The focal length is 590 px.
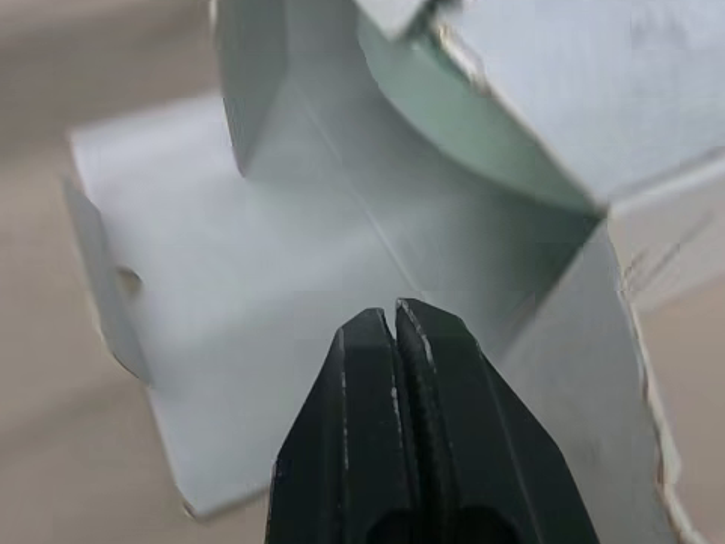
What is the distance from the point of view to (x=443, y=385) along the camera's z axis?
0.222 ft

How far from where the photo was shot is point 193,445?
138 mm

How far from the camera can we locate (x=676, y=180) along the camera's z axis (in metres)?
0.10

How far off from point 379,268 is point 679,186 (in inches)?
3.36

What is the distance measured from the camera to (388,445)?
63 mm

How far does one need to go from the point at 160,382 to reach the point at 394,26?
3.93 inches

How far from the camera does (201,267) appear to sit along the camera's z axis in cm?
16.7

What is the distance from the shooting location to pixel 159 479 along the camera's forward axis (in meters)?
0.13

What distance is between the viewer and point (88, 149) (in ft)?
0.61

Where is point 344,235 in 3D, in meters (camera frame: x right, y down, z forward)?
(-0.005, -0.011, 0.176)

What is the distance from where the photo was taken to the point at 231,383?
0.482 feet

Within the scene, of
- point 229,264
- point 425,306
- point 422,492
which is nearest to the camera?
point 422,492

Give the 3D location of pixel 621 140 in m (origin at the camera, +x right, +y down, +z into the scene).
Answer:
(0.046, -0.023, 0.106)

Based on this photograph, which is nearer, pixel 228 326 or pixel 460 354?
pixel 460 354

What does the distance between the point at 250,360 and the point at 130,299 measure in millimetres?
38

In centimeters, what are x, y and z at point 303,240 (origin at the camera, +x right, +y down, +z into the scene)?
(-1.7, -0.9, 17.5)

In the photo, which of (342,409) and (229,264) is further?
(229,264)

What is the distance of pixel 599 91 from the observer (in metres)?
0.11

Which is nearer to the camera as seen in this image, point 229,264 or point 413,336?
point 413,336

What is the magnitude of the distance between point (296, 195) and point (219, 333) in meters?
0.05

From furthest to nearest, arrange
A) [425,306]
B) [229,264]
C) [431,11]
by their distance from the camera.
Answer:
[229,264] → [431,11] → [425,306]

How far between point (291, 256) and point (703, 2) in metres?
0.12
